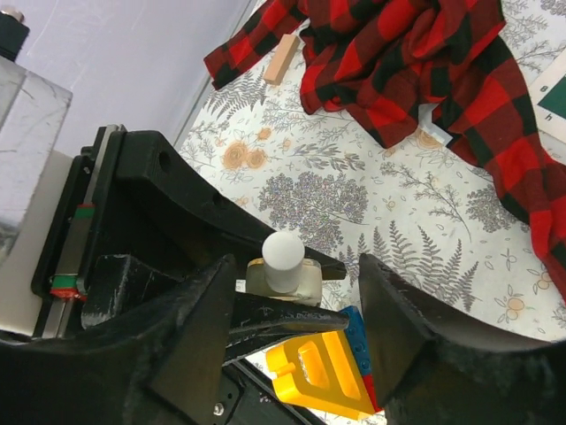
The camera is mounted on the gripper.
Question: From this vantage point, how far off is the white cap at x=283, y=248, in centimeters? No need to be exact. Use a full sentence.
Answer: The range from the camera to the white cap at x=283, y=248 is 14 cm.

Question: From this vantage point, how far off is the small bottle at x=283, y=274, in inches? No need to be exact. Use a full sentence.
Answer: The small bottle at x=283, y=274 sits 6 in from the camera.

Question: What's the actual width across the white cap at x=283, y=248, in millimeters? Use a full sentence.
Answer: A gripper closing on the white cap at x=283, y=248 needs an opening of about 14 mm.

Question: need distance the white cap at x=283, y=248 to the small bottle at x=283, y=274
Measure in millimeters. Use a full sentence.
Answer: Taking depth into account, the white cap at x=283, y=248 and the small bottle at x=283, y=274 are 13 mm apart.

